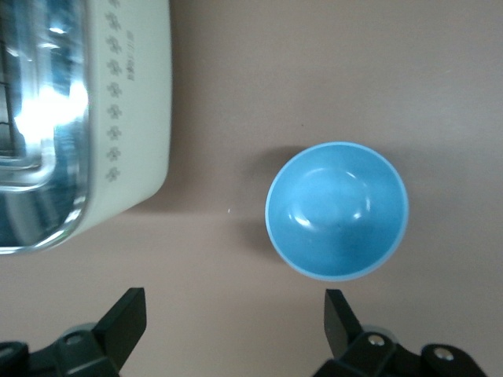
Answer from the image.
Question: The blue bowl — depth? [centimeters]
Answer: 32.5 cm.

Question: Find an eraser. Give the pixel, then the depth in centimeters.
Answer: Can't see any eraser.

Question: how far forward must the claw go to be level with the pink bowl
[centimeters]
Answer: Can't see any pink bowl.

